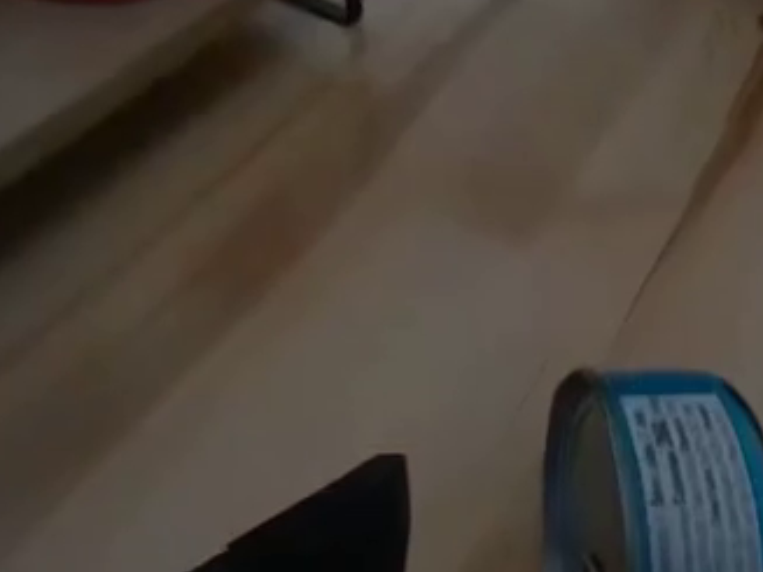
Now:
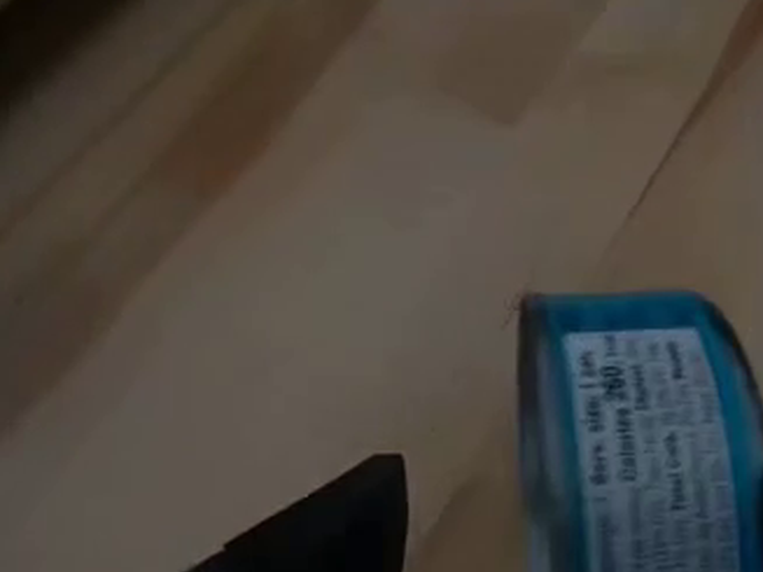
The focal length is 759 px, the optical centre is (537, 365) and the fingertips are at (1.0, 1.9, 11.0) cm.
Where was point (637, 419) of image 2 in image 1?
[682, 459]
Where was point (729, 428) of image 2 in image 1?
[749, 468]
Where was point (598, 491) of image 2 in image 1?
[656, 511]
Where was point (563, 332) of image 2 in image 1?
[618, 394]
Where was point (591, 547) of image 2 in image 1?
[653, 554]
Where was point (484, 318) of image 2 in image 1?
[502, 401]
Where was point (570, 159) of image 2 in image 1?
[571, 275]
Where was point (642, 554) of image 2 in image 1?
[691, 560]
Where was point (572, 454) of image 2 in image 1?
[636, 483]
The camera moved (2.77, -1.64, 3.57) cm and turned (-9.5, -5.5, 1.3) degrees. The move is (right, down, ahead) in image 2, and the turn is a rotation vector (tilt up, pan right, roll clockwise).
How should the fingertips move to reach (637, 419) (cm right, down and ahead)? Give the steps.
Match in image 1: (682, 459)
Lens distortion: small
Without the rotation = (682, 459) rotated by (9.5, 5.5, -1.3) degrees = (759, 329)
Parallax in x = 759 - 637 = 122 px
Pixels from centre = 759 - 537 = 222 px
Depth = (focal length · move right - pixels from centre · move ahead) / parallax = (759 · 2.77 - 222 · 3.57) / 122 = (2102.43 - 792.54) / 122 = 1309.89 / 122 = 10.7 cm
Right of the camera = (x - centre x) · depth / focal length = (637 - 537) · 10.7 / 759 = 1.4 cm
Down from the camera = (y - centre y) · depth / focal length = (419 - 365) · 10.7 / 759 = 0.8 cm
Offset = (right, down, depth) - fingertips = (1.4, 0.8, 10.7) - (1.0, 1.9, 11.0) = (0.4, -1.1, -0.3) cm
Between the fingers? maybe
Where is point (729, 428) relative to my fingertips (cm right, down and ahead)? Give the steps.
Match in image 1: (749, 468)
Lens distortion: small
Without the rotation = (749, 468) rotated by (9.5, 5.5, -1.3) degrees = (829, 337)
Parallax in x = 829 - 729 = 100 px
Pixels from centre = 829 - 537 = 292 px
Depth = (focal length · move right - pixels from centre · move ahead) / parallax = (759 · 2.77 - 292 · 3.57) / 100 = (2102.43 - 1042.44) / 100 = 1059.99 / 100 = 10.6 cm
Right of the camera = (x - centre x) · depth / focal length = (729 - 537) · 10.6 / 759 = 2.7 cm
Down from the camera = (y - centre y) · depth / focal length = (428 - 365) · 10.6 / 759 = 0.9 cm
Offset = (right, down, depth) - fingertips = (2.7, 0.9, 10.6) - (1.0, 1.9, 11.0) = (1.7, -1.0, -0.4) cm
Between the fingers? maybe
